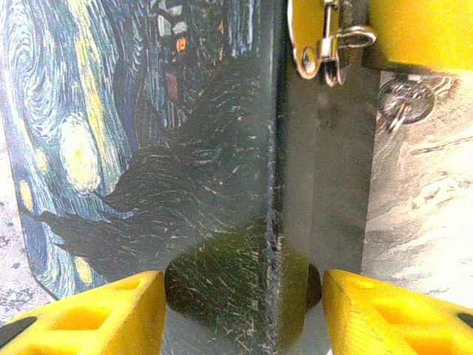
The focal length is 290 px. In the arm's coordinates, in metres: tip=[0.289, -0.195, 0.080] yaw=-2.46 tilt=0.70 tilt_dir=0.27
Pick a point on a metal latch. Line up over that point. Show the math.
Metal latch: at (319, 41)
Spot straight below the gripper: (244, 287)
Offset right in the picture ~ 0.023 m
Offset up in the picture ~ 0.069 m
Picture right, in the arm's axes = (cos(yaw), sin(yaw)) = (cos(-2.46), sin(-2.46)) = (-0.777, -0.630)
Picture up, in the arm's axes = (-sin(yaw), cos(yaw)) = (0.630, -0.777)
Move = offset right * picture right + offset up * picture up = 0.023 * (-0.777, -0.630) + 0.069 * (0.630, -0.777) = (0.026, -0.068) m
New position = tip + move = (0.289, -0.195) + (0.026, -0.068) = (0.315, -0.263) m
Length of the move = sqrt(0.026**2 + (-0.068)**2) = 0.073 m
Lined up to begin with (within 0.02 m)? 0.073 >= 0.02, so no
